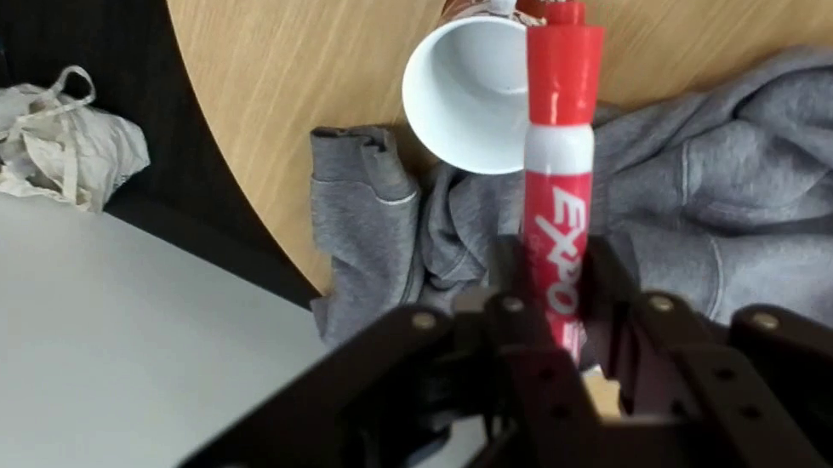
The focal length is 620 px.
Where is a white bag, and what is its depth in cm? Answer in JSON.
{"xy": [59, 141], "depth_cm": 139.5}
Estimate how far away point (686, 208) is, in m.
0.370
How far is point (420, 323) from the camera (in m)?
0.118
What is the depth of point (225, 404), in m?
1.402
